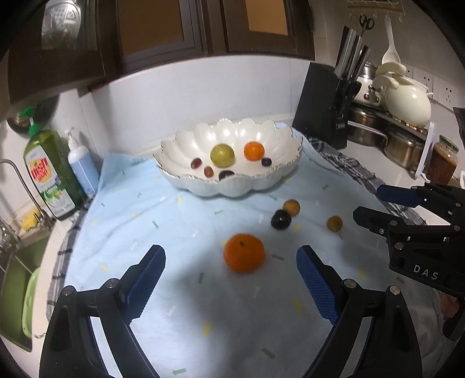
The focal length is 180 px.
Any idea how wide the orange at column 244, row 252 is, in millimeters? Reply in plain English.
The width of the orange at column 244, row 252 is 46 mm.
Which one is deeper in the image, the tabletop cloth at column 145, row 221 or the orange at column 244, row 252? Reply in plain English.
Of the orange at column 244, row 252 and the tabletop cloth at column 145, row 221, the camera is farther from the tabletop cloth.
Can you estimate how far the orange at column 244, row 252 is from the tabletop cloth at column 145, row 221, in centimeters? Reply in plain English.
The segment joining the tabletop cloth at column 145, row 221 and the orange at column 244, row 252 has a length of 17.6 cm.
